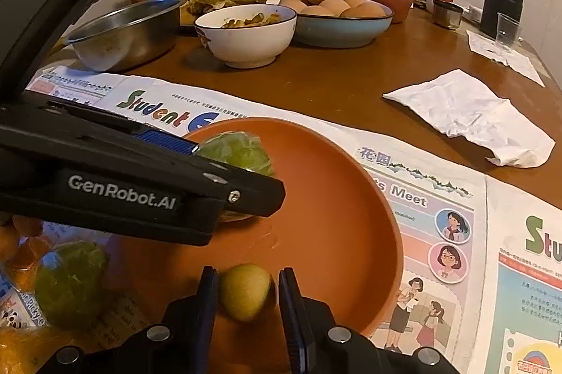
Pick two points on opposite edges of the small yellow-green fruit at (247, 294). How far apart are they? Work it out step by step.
Physical span ≈ 2.4 cm
Edges: (247, 263), (247, 323)
Span in pixels = 323 - 263 = 60 px
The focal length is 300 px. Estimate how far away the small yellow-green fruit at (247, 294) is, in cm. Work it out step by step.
Distance from the camera = focal length * physical span / span in pixels = 300 * 2.4 / 60 = 12.0 cm
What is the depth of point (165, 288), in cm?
13.3
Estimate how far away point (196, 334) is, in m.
0.077
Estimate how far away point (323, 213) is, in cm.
16.6
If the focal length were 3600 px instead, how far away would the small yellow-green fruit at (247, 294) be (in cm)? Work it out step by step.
Distance from the camera = focal length * physical span / span in pixels = 3600 * 2.4 / 60 = 144.0 cm
